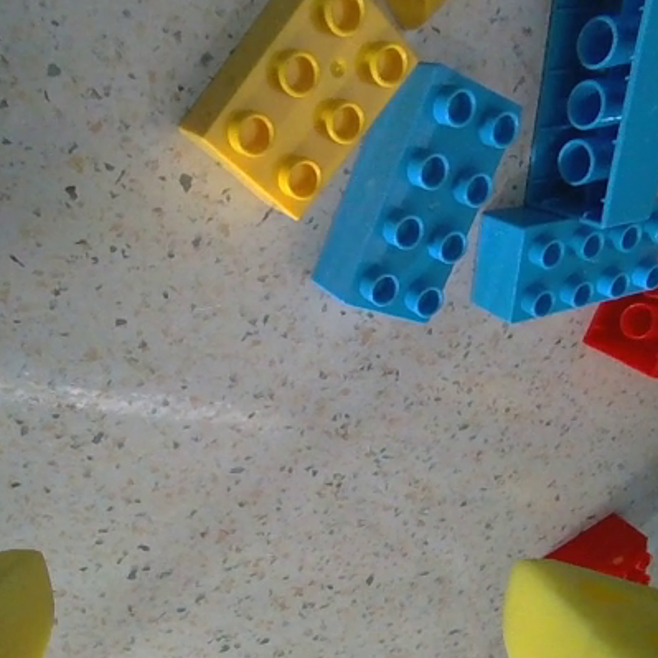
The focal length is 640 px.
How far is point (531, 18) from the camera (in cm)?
18.0
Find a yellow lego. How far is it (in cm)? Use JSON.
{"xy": [320, 61], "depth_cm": 14.2}
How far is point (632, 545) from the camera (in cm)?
29.8
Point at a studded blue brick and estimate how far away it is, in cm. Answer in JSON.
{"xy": [429, 155], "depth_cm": 15.7}
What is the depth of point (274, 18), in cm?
14.2
